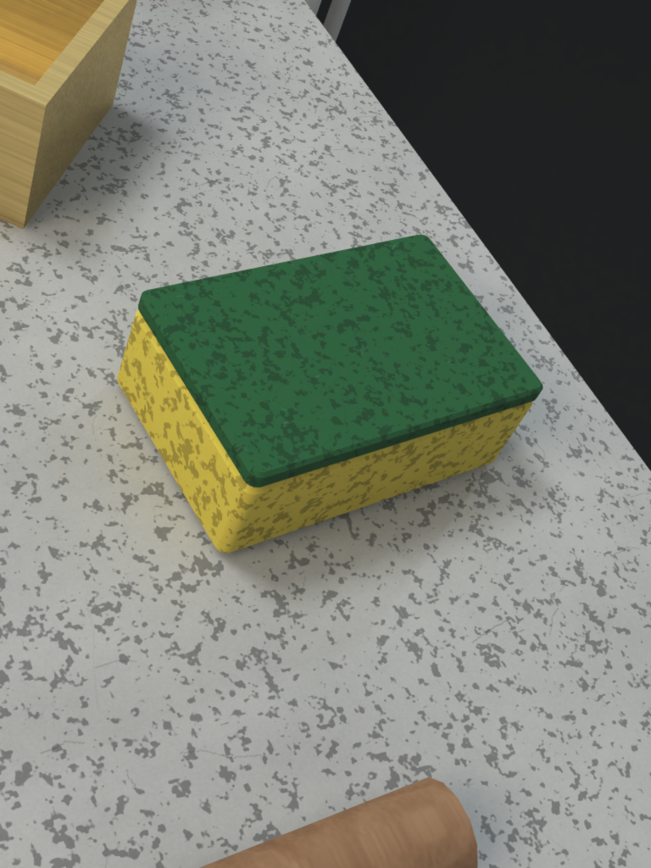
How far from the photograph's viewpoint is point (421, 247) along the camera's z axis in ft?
1.258

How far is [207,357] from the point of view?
329mm

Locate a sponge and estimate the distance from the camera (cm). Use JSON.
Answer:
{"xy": [320, 386], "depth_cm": 33.5}

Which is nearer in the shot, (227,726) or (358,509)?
(227,726)

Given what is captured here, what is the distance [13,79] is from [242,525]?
0.142 metres

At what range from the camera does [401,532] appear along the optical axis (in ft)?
1.184

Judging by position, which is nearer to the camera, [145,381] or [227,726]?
[227,726]

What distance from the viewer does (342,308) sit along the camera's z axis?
0.356 meters

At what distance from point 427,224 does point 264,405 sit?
15.3 centimetres

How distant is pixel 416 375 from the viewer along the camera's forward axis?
13.72 inches

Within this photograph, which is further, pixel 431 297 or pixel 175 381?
pixel 431 297

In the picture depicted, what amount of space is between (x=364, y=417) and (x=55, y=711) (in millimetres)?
107

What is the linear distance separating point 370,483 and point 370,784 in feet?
0.268

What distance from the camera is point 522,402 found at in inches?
14.19

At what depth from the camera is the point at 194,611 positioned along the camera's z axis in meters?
0.324

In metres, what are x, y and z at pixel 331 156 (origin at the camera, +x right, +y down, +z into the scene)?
(0.002, -0.100, 0.459)

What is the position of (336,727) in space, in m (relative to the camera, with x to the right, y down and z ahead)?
(0.003, 0.073, 0.316)

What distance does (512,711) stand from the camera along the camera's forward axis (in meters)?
0.335
